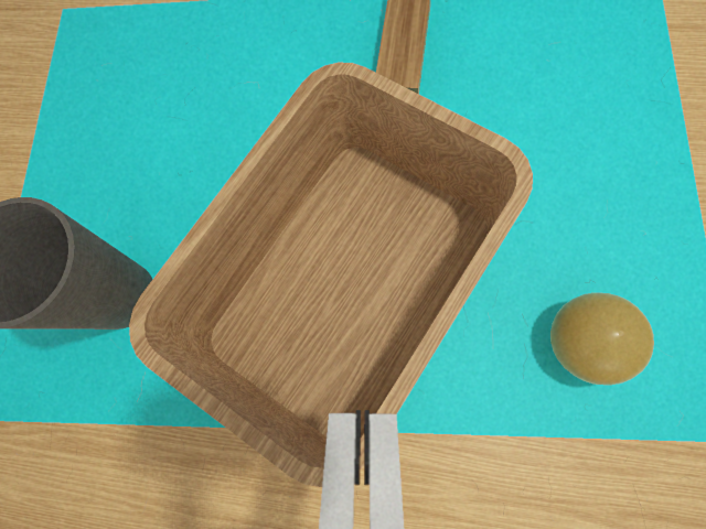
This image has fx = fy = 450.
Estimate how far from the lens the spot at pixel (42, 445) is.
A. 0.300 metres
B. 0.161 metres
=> A
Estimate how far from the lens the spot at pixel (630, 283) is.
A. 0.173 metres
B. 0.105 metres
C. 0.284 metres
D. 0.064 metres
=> C
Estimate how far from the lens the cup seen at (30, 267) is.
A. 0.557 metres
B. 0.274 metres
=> B
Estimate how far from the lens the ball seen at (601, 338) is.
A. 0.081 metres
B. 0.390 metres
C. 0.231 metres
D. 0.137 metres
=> C
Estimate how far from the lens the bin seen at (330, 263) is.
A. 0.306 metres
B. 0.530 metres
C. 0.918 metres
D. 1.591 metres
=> A
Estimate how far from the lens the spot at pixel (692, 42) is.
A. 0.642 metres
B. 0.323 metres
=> B
